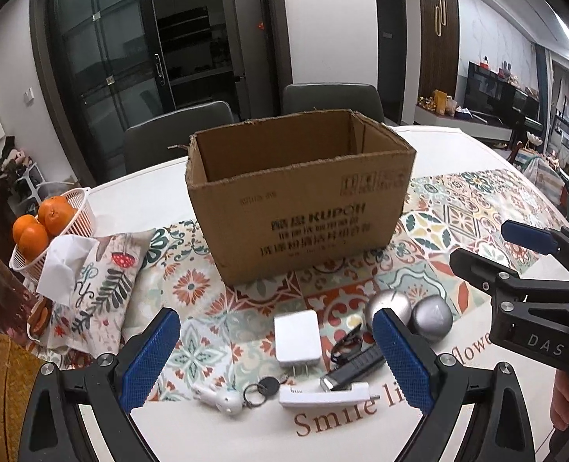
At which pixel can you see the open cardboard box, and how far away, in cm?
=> [298, 207], 22.5 centimeters
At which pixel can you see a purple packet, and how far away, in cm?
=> Not in the image
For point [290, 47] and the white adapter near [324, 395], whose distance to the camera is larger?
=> Point [290, 47]
